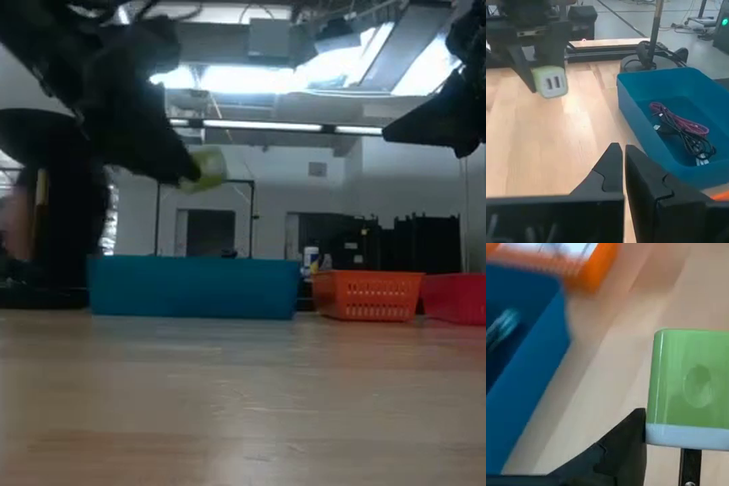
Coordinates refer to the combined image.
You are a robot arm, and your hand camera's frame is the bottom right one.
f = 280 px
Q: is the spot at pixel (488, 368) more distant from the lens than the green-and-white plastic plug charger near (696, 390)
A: yes
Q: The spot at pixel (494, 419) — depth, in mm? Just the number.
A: 204
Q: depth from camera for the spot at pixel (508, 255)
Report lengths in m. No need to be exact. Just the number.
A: 0.31
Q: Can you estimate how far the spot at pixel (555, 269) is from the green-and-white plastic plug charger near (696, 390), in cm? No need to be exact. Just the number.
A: 26
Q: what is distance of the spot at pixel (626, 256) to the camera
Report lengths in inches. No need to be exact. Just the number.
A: 14
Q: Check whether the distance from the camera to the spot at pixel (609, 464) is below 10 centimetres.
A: yes
